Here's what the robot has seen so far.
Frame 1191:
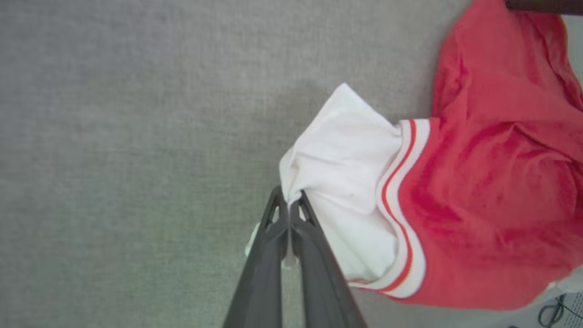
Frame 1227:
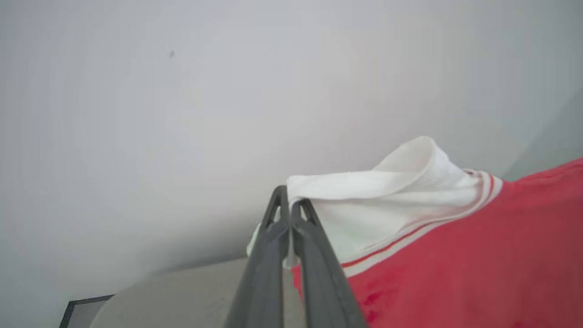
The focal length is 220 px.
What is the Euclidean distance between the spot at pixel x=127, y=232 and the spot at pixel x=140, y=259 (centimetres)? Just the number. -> 10.8
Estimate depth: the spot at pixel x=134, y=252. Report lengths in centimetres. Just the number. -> 48.6
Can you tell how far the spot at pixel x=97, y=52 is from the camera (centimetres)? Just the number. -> 26.0
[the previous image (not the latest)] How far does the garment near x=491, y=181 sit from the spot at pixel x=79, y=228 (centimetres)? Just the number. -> 27.0
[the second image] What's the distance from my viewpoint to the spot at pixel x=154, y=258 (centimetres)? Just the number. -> 51.0
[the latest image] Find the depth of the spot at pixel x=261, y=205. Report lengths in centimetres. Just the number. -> 45.6
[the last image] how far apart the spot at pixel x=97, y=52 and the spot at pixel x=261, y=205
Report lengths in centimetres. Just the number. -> 34.5
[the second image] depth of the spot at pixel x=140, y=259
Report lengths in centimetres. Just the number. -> 50.7
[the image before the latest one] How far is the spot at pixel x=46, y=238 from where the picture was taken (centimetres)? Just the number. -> 9.6
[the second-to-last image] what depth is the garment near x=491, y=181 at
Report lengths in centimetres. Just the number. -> 17.4
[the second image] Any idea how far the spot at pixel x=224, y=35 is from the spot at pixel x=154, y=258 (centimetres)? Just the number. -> 50.9
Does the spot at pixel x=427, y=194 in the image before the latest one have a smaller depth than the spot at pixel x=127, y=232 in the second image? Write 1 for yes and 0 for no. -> 1
